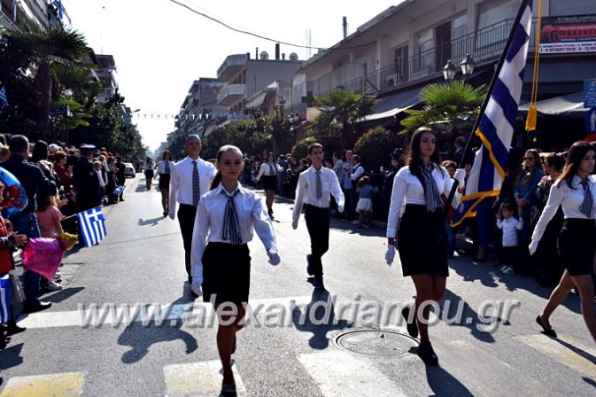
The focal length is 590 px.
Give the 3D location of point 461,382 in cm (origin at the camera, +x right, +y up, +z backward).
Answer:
(126, -141, -451)

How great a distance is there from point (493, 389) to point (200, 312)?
10.8ft

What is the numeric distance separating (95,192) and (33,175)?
471cm

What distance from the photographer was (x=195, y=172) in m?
7.74

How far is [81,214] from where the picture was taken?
29.6ft

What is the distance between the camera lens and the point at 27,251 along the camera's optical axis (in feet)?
20.8

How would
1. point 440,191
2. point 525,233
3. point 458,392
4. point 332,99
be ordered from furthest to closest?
1. point 332,99
2. point 525,233
3. point 440,191
4. point 458,392

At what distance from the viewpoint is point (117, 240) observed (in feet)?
40.6

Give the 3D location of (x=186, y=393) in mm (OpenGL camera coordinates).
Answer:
(-811, -1420, -4264)

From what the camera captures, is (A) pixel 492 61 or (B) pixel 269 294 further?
(A) pixel 492 61

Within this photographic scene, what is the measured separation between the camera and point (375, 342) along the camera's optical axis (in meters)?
5.41

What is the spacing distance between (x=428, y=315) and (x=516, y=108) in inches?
82.4

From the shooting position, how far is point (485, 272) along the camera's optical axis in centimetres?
892

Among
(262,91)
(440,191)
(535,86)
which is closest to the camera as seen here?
(440,191)

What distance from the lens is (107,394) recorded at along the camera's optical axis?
4.27 metres

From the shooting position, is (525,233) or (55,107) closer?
(525,233)

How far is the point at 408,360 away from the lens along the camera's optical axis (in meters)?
4.96

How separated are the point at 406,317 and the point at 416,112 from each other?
35.5ft

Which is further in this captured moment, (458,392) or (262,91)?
(262,91)

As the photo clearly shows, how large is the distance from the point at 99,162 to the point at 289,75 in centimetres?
5683

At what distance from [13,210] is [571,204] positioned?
18.3 feet

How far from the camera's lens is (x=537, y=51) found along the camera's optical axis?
6.73 meters

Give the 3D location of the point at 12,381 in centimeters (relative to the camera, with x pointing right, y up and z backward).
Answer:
(-222, -142, -456)
